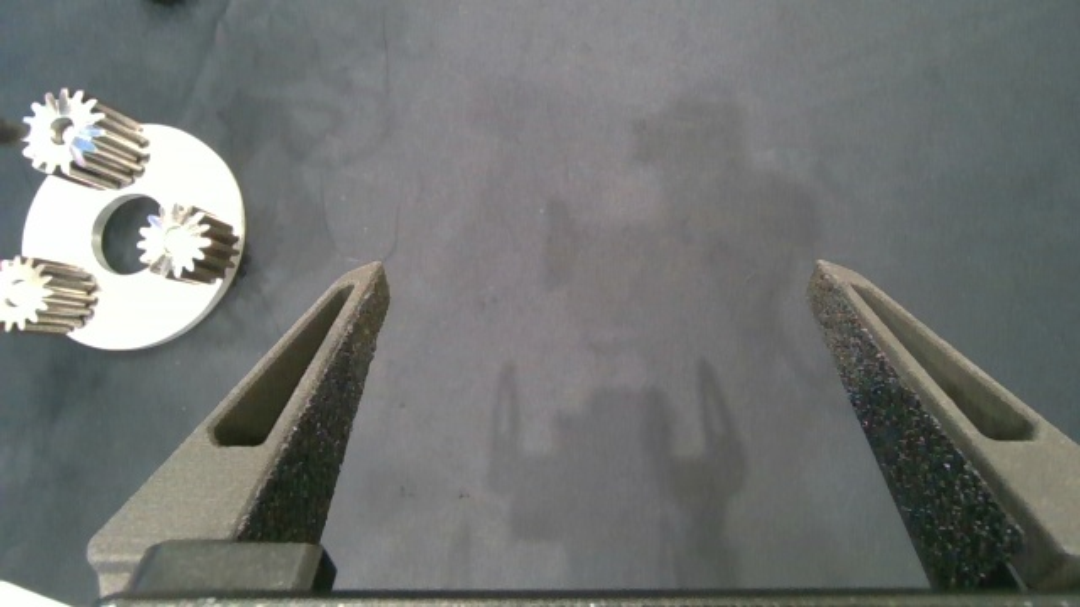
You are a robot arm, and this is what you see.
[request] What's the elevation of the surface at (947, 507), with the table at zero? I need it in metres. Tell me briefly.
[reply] The surface at (947, 507) is 0.208 m above the table.
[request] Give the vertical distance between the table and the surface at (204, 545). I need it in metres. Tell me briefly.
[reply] Measured up from the table, the surface at (204, 545) is at 0.234 m.
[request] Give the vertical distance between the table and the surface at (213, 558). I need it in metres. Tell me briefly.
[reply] Relative to the table, the height of the surface at (213, 558) is 0.235 m.
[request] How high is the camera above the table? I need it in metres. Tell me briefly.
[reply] The lens's height over the table is 0.296 m.
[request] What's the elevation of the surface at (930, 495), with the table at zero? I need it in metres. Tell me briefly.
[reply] Measured up from the table, the surface at (930, 495) is at 0.204 m.
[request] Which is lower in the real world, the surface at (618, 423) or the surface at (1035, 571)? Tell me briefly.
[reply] The one that's lower is the surface at (618, 423).
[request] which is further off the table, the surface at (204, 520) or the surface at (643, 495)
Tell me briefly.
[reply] The one that's higher is the surface at (204, 520).
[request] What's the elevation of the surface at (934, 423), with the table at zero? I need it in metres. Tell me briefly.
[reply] Relative to the table, the height of the surface at (934, 423) is 0.208 m.
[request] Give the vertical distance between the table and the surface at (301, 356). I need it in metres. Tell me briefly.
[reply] The surface at (301, 356) is 0.205 m above the table.
